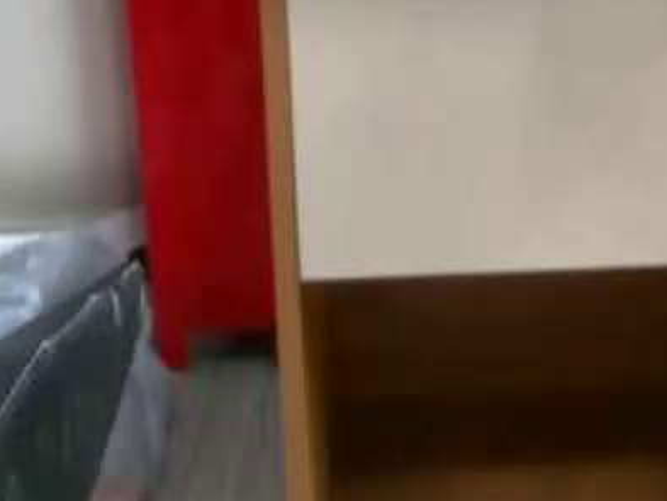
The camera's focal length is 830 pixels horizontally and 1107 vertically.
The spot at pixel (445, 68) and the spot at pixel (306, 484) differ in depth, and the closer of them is the spot at pixel (445, 68).
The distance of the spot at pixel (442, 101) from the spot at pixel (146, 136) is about 57 cm.
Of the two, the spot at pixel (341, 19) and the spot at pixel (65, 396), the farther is the spot at pixel (341, 19).
